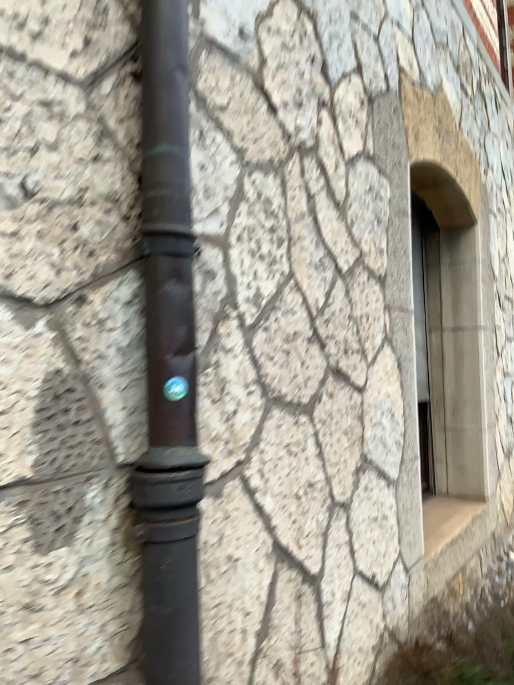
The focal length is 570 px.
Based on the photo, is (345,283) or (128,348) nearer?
(128,348)

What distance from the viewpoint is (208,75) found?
4.75ft

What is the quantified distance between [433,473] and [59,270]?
11.2ft

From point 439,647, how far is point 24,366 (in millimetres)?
1748

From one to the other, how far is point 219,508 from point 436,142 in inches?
102

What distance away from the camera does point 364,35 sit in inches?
92.5

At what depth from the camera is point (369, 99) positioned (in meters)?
2.37

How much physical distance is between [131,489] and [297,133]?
1.24 m

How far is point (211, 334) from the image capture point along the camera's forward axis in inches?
54.8

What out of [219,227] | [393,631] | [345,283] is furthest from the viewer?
[393,631]

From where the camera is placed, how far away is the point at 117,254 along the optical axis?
1.16 metres

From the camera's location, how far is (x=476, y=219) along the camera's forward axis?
369cm

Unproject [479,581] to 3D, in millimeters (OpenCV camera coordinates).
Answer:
(1041, 1145, 2668)

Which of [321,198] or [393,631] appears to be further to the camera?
[393,631]

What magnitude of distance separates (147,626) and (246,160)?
1.15 meters

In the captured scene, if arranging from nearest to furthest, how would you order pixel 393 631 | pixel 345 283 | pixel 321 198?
pixel 321 198 < pixel 345 283 < pixel 393 631

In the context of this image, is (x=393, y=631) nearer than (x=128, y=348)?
No

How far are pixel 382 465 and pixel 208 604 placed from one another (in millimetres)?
1137

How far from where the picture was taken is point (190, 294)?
3.76 ft

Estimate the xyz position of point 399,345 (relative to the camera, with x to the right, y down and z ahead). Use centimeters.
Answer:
(63, 4, 251)

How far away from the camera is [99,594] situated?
42.1 inches

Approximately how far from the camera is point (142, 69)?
1194 mm

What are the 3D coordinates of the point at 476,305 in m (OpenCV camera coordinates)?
(1.44, -0.20, 3.75)
